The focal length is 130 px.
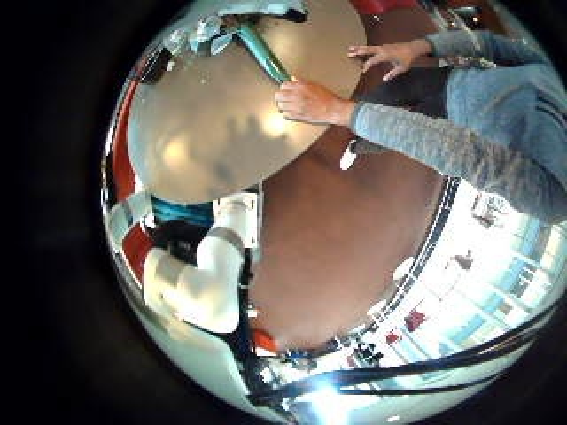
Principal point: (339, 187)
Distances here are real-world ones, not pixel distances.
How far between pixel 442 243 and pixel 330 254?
212.6cm

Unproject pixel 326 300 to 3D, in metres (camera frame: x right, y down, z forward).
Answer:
(-0.202, 1.705, 1.610)

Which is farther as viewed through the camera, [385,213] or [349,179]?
[385,213]

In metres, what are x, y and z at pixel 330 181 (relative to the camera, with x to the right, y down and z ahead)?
(-0.088, -0.050, 1.185)

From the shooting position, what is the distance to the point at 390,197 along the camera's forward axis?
1.548 meters

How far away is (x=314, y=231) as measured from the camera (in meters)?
1.242

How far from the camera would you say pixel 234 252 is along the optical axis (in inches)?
7.73

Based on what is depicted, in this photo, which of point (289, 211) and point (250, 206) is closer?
point (250, 206)

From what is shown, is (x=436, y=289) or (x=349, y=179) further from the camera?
(x=436, y=289)

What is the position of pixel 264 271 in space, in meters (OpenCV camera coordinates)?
(-0.799, 0.898, 1.135)

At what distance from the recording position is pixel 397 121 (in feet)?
0.639

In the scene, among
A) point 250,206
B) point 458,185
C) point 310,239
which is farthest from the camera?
point 458,185

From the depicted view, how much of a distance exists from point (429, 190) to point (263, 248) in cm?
240.9

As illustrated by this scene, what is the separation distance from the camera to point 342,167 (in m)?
1.136

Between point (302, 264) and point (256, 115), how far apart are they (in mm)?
1467

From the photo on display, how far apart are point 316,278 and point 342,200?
3.440 ft

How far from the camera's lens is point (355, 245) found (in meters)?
1.503

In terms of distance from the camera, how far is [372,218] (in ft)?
4.953

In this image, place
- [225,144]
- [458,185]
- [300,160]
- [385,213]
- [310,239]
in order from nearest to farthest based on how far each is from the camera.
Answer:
[225,144], [300,160], [310,239], [385,213], [458,185]

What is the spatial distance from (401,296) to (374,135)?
3618 millimetres

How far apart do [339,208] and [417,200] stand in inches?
50.55

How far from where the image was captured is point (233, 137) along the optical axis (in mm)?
223

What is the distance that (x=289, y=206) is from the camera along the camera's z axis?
1092 mm
